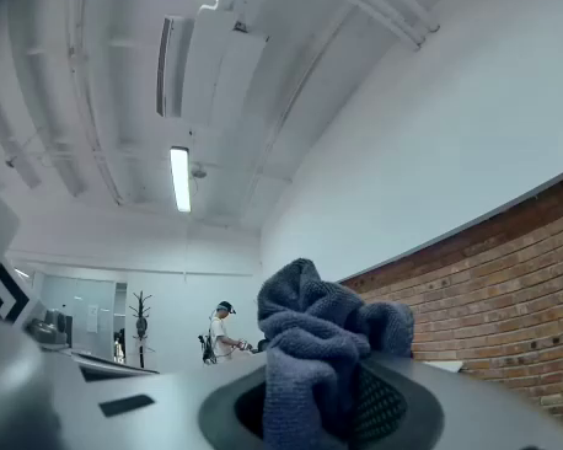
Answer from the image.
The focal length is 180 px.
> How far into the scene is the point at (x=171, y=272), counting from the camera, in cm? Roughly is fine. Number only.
322
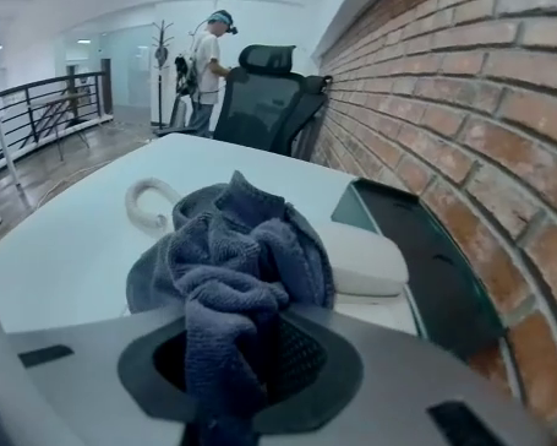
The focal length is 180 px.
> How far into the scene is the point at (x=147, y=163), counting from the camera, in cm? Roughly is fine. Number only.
30
